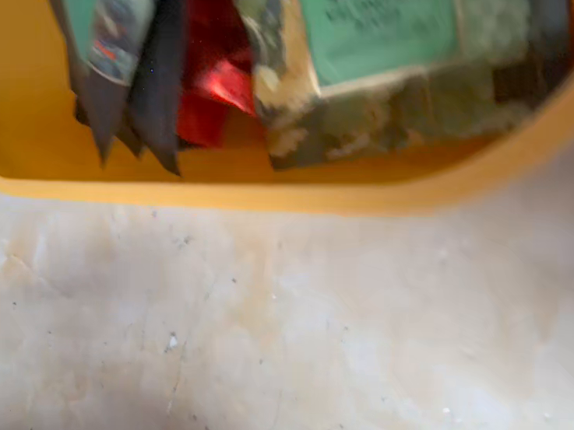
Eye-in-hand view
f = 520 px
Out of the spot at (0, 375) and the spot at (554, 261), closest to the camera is the spot at (554, 261).
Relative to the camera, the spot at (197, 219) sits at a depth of 23.2 cm.
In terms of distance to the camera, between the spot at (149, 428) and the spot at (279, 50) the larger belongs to the spot at (149, 428).
